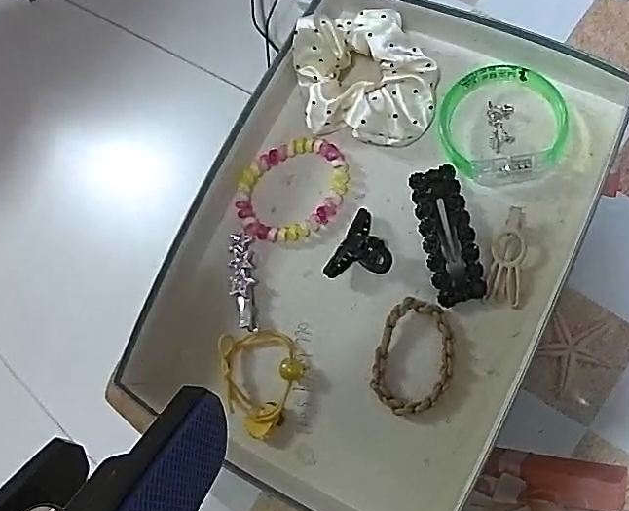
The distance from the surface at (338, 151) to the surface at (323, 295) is 0.09 m.
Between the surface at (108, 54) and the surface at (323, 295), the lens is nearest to the surface at (323, 295).
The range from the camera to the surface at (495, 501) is 0.30 m.
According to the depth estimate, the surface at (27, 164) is 1.27 m from the camera.
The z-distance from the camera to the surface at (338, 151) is 0.36 m.
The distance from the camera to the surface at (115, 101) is 1.21 m.
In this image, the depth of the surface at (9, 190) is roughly 1.27 m.
